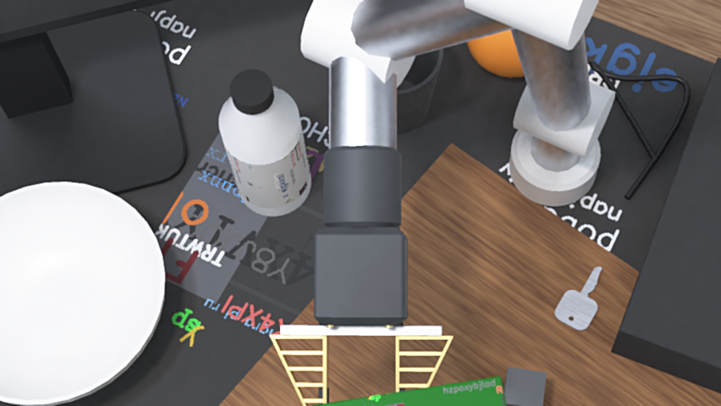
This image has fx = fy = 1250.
Give me the range from the camera to the bottle at column 265, row 145. Measure in cm.
90.2
What's the z-distance of the bowl at column 73, row 292 from the camera? Measure in cm.
97.6
Check whether the distance from the camera to the key at column 578, row 305 exceeds 60 centimeters. Reply YES or NO.
YES.
Quick one: the spot at column 449, row 217 nearer the lens than the spot at column 684, row 42? Reply YES or NO.
YES.
quick q: the spot at column 286, row 69 under 58 centimeters from the cam? Reply YES or NO.
NO.
Compute the depth of the spot at column 289, row 159 in camera coordinates. Measure in cm.
92.9
Looking at this photo, what's the depth of the spot at column 612, row 107? Measure in cm.
102.8
What's the distance to the spot at column 525, row 167 from the camera position? Measure in cm.
96.9
